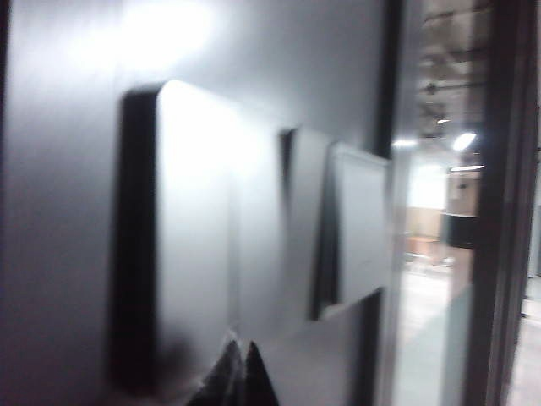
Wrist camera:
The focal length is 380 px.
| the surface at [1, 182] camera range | 11 centimeters |
